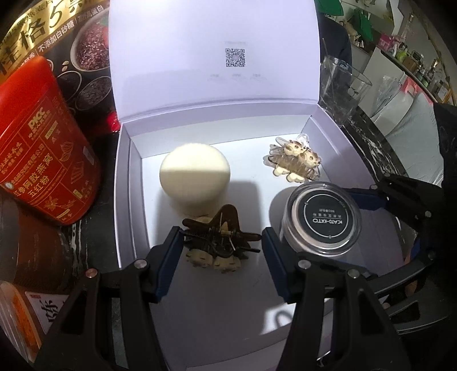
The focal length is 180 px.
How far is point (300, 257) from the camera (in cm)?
8.0
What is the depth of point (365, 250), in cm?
14.0
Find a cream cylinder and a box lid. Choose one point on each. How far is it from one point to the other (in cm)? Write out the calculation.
Cream cylinder: pixel (195, 177), depth: about 12.1 cm
Box lid: pixel (214, 51), depth: about 12.3 cm
Offset in the image plane: about 11.2 cm
Depth offset = 12.3 - 12.1 = 0.2 cm
Distance = sqrt(offset in the image plane^2 + depth offset^2) = sqrt(11.2^2 + 0.2^2) = 11.2 cm
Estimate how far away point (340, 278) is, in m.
0.061
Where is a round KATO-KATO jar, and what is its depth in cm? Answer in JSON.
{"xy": [321, 220], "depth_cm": 11.2}
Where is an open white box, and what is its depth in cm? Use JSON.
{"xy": [328, 134], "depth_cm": 17.7}
